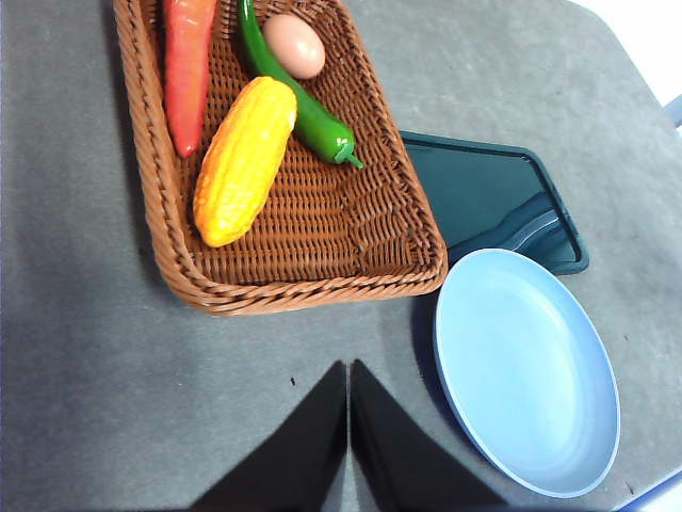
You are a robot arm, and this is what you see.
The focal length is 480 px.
### Splitting the photo into two halves along a vertical line through the gripper, is the yellow-orange corn missing from the right or left part?
right

### Numbering the items starting from the image's left edge, which gets number 1, the egg at <295, 45> or the red-orange carrot?
the red-orange carrot

### In pixel coordinates where y counts downward from the top row, which of the red-orange carrot or the yellow-orange corn has the larger y value?
the yellow-orange corn

### Suppose a toy car drives from the flat dark tray at <490, 204> straight to the photo's right side. Does it have to cross the middle of the photo?
no

### Suppose the red-orange carrot is to be moved into the green pepper at <299, 101>'s column of the photo. Is the needed shift toward the left?
no

